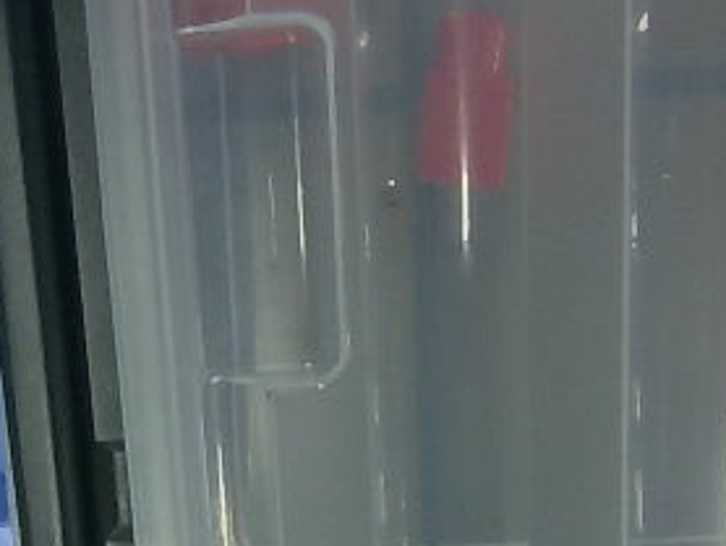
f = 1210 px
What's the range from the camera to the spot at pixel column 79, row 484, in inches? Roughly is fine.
11 in
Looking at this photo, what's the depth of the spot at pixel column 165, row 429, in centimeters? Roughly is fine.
28 cm
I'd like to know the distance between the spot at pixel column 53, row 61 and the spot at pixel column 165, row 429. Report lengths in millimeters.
87 mm
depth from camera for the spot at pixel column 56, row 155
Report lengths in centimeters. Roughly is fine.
27 cm
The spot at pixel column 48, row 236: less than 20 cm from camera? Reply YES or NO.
NO
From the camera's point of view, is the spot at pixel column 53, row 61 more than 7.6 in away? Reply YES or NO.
YES
